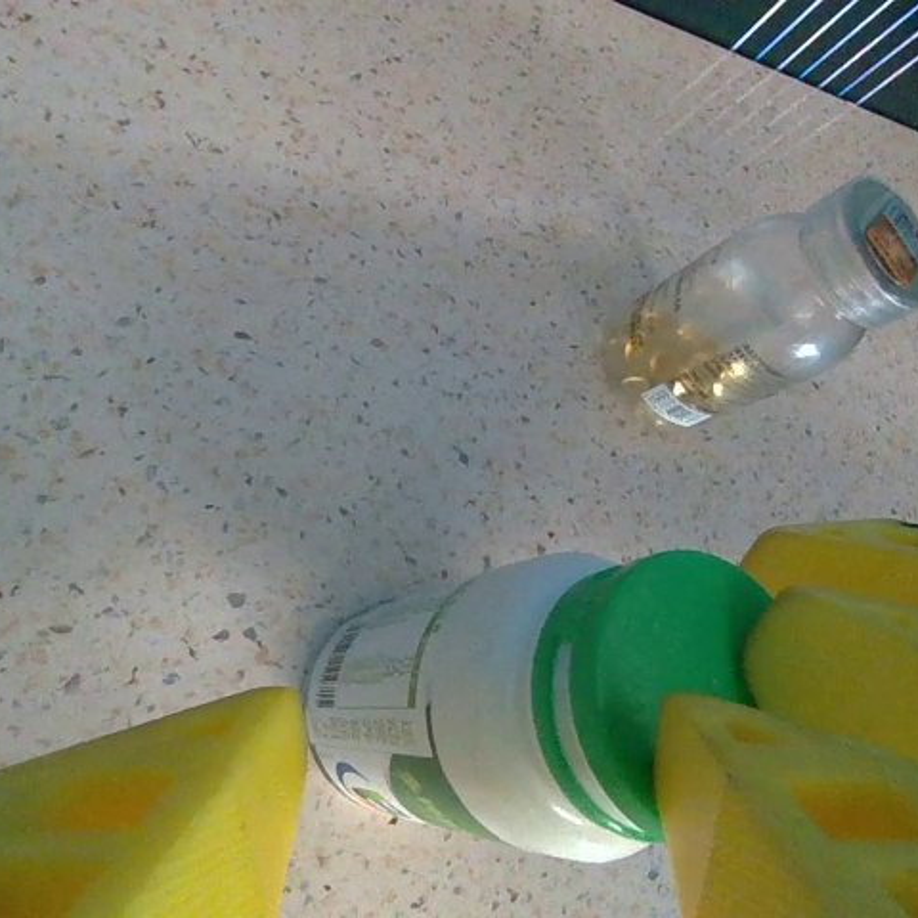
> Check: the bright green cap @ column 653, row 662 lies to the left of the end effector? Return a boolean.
False
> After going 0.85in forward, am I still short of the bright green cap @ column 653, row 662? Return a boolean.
False
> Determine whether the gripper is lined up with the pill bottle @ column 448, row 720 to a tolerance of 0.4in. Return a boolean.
False
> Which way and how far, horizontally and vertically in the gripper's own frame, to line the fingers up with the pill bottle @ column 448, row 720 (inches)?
0.2in left, then 0.8in down.
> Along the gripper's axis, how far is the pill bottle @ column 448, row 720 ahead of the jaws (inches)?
Approximately 0.8in.
